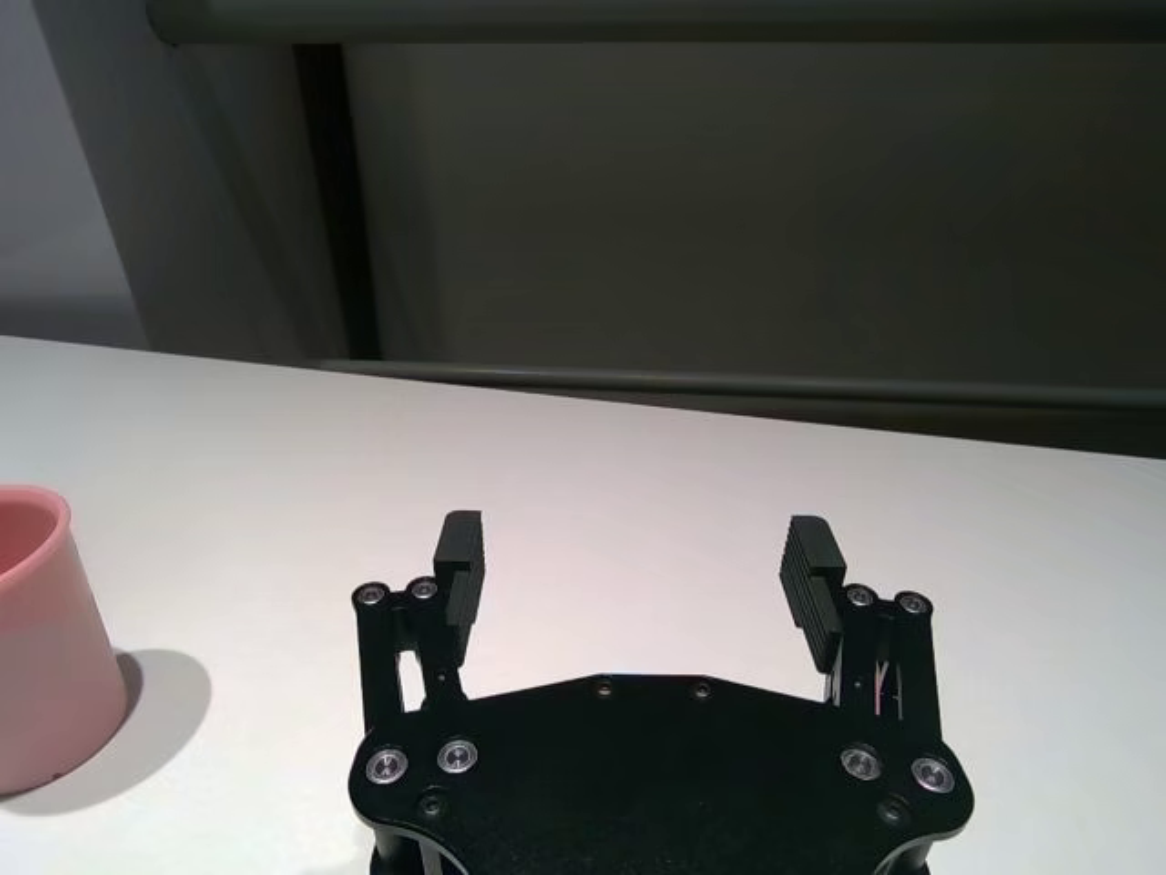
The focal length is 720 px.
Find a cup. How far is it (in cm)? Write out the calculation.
Pixel: (62, 684)
Edge pixels: (63, 502), (63, 773)
Size in the image = 773 - 502 = 271 px
Physical size ≈ 9.3 cm
Distance from the camera = focal length * physical size / size in the image = 720 * 9.3 / 271 = 24.7 cm
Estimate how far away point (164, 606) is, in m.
0.31
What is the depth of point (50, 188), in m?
0.57
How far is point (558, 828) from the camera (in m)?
0.10
